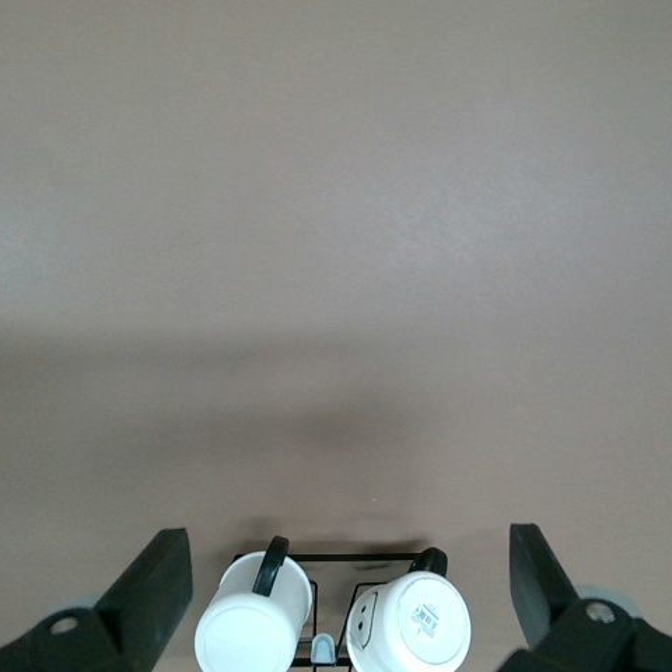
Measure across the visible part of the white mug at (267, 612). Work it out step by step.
Actual span ≈ 8.3 cm
Endpoints: (216, 595), (303, 625)
Apparent span = √((303 - 216)² + (625 - 595)²) = 92 px
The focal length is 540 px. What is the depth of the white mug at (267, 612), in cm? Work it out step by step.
Depth = focal length × actual span / apparent span = 540 × 8.3 / 92 = 48.7 cm
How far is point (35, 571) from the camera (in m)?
0.603
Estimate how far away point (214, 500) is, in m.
0.599
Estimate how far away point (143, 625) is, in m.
0.120
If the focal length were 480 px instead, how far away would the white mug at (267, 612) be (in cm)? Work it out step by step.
Depth = focal length × actual span / apparent span = 480 × 8.3 / 92 = 43.3 cm
